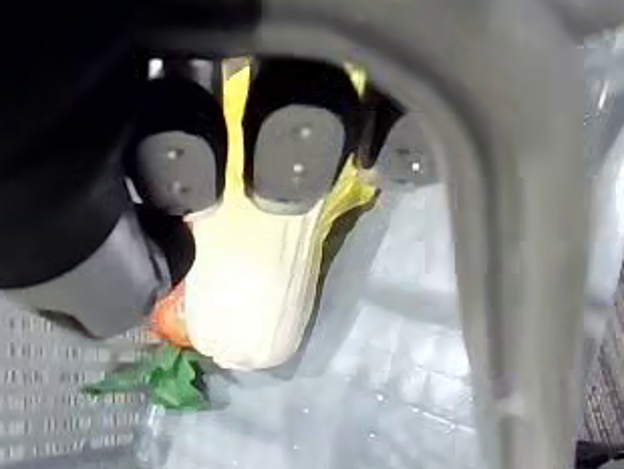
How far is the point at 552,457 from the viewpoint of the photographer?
113 mm

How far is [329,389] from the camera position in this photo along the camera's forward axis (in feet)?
1.23

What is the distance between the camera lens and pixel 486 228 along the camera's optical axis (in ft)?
0.26

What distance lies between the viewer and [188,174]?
96 millimetres

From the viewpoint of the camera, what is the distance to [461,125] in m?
0.07

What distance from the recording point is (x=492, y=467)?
0.387 ft

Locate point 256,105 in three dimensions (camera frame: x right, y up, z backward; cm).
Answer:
(-0.8, 1.9, -9.1)

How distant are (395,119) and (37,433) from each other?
0.32 m

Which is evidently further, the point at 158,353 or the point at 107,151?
the point at 158,353

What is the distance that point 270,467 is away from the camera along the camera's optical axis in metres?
0.38

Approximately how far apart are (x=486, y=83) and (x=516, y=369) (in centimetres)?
4.7

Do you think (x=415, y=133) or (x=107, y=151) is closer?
(x=107, y=151)

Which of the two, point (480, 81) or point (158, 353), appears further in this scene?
point (158, 353)

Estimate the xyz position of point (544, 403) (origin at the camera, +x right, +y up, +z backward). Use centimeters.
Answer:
(3.4, -2.6, -10.1)

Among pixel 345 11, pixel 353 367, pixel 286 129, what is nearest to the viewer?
pixel 345 11

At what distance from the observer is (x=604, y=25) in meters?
0.07

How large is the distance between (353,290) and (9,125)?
1.095 ft

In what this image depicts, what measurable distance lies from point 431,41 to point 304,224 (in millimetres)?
250

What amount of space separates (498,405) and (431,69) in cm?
5.9

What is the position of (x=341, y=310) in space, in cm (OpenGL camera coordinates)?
(1.6, -4.7, -38.3)

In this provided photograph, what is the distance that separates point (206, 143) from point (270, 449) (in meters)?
0.32

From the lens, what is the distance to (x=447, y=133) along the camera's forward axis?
0.07 m

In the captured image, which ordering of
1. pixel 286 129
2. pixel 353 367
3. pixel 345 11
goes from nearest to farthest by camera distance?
pixel 345 11 → pixel 286 129 → pixel 353 367
